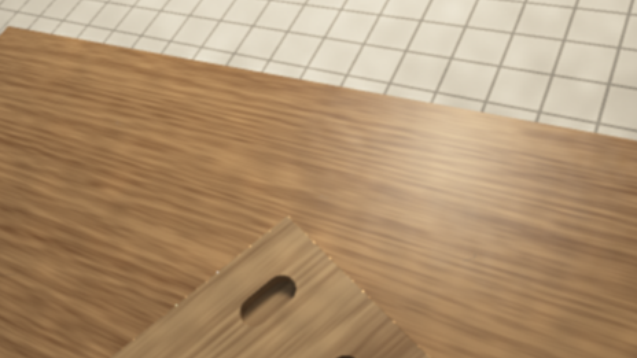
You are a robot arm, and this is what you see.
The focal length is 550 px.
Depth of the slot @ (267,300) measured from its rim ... 6 mm
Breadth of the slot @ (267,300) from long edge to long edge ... 12 mm
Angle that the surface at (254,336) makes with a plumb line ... 90°
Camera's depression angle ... 55°
